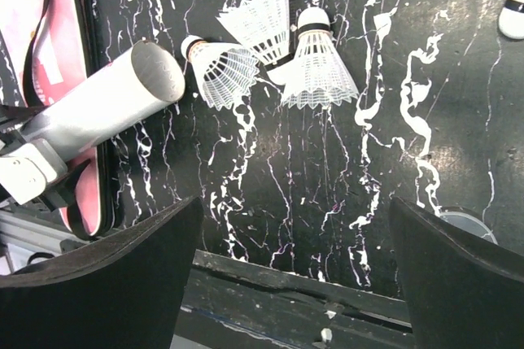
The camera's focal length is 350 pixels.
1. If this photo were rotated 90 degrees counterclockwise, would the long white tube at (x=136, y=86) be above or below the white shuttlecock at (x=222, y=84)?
below
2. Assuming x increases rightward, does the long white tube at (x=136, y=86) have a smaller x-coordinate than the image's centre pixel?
yes
